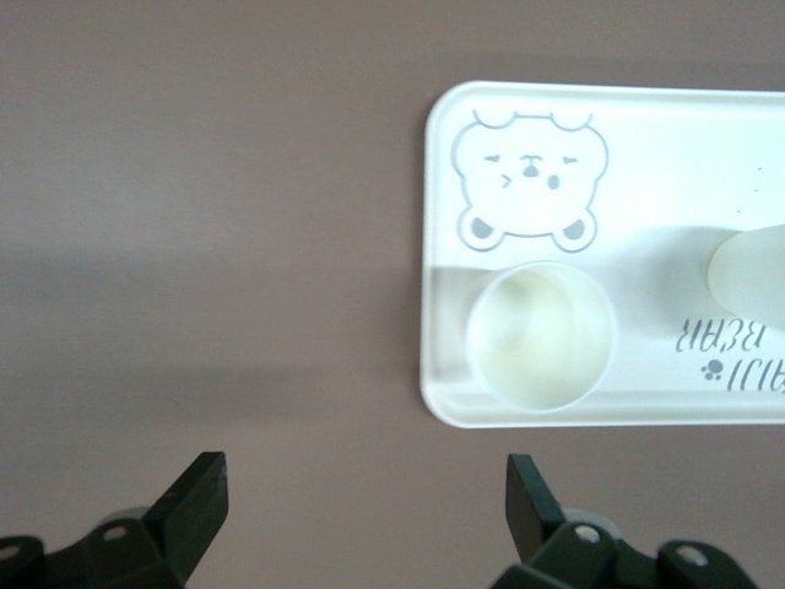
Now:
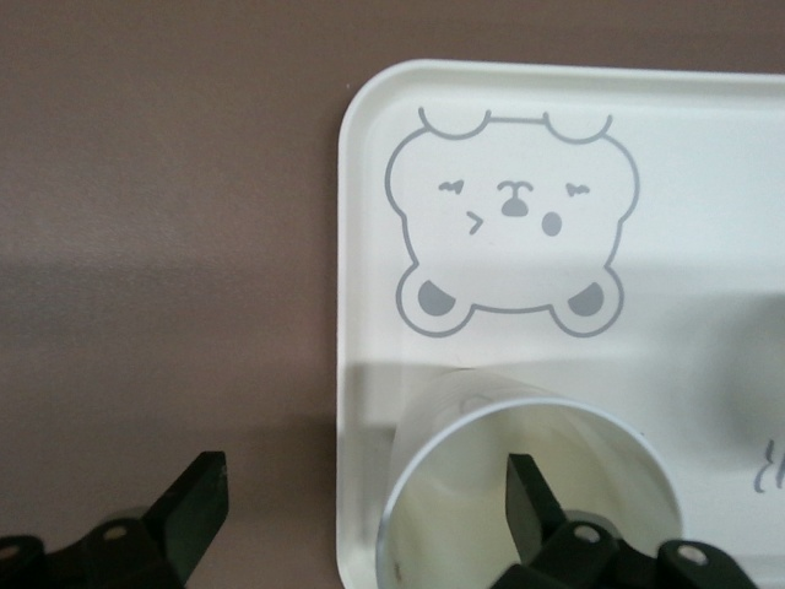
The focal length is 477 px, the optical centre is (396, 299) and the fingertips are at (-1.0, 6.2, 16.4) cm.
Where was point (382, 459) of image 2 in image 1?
[449, 326]
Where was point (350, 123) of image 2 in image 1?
[432, 119]
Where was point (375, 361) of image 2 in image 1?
[445, 266]
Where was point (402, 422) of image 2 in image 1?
[462, 303]
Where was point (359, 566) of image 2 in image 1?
[434, 392]
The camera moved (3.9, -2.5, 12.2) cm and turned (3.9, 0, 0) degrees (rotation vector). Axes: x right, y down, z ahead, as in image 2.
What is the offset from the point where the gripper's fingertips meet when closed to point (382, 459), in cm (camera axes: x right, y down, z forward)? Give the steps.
In image 1: (449, 326)
Lens distortion: small
Corrected for the turn = (449, 326) rotated by (-3.9, 0, 0) degrees = (449, 359)
Disparity in y = 359 - 459 = -100 px
Pixels from centre = 359 - 299 = 60 px
Depth = (focal length * move down - pixels from centre * move ahead) / disparity = (477 * (-2.5) - 60 * 12.2) / (-100) = (-1192.5 - 732) / (-100) = -1924.5 / (-100) = 19.2 cm
Right of the camera = (x - centre x) * depth / focal length = (382 - 396) * 19.2 / 477 = -0.6 cm
Down from the camera = (y - centre y) * depth / focal length = (459 - 299) * 19.2 / 477 = 6.4 cm
From the fingertips = (right, down, depth) - fingertips = (-0.6, 6.4, 19.2) - (-1.0, 6.2, 16.4) = (0.4, 0.2, 2.8) cm
If I closed now, would that point be between the fingertips? no
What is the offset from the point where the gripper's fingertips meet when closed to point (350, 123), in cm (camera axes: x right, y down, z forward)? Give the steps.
In image 1: (432, 119)
Lens distortion: small
Corrected for the turn = (432, 119) rotated by (-3.9, 0, 0) degrees = (431, 155)
Disparity in x = 431 - 350 = 81 px
Pixels from centre = 431 - 396 = 35 px
Depth = (focal length * move right - pixels from centre * move ahead) / disparity = (477 * 3.9 - 35 * 12.2) / 81 = (1860.3 - 427) / 81 = 1433.3 / 81 = 17.7 cm
Right of the camera = (x - centre x) * depth / focal length = (350 - 396) * 17.7 / 477 = -1.7 cm
Down from the camera = (y - centre y) * depth / focal length = (123 - 299) * 17.7 / 477 = -6.5 cm
From the fingertips = (right, down, depth) - fingertips = (-1.7, -6.5, 17.7) - (-1.0, 6.2, 16.4) = (-0.7, -12.7, 1.3) cm
If I closed now, would that point be between the fingertips? no
